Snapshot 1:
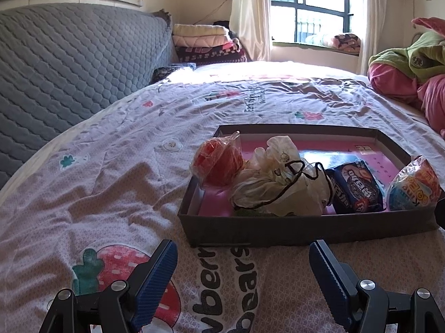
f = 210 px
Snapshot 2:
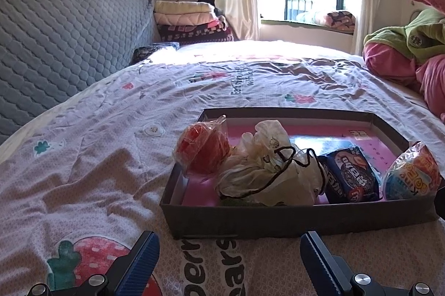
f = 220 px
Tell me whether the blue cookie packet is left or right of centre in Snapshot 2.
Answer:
Right
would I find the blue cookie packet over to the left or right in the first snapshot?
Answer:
Right
